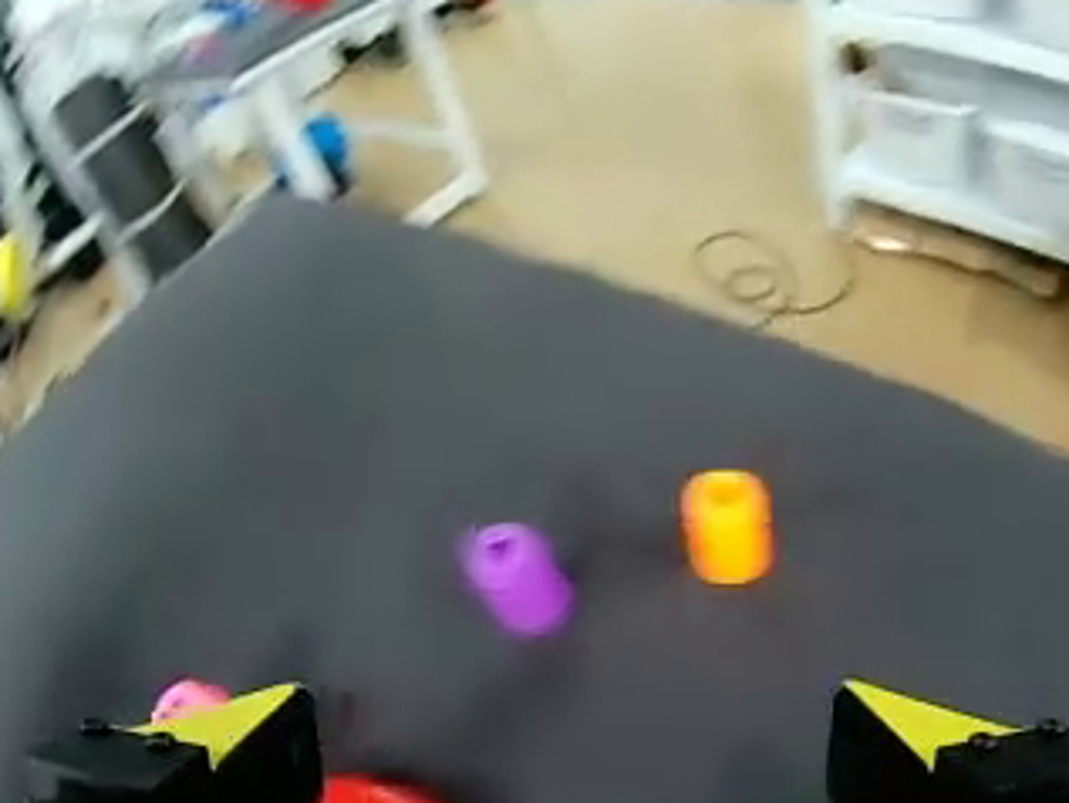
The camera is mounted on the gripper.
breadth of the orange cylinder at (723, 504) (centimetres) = 3.9
